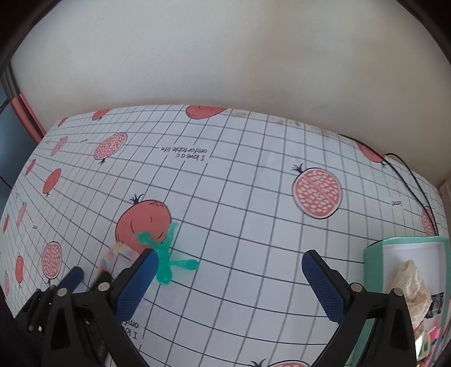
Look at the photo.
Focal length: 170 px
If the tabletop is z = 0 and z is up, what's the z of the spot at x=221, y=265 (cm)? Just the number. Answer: 0
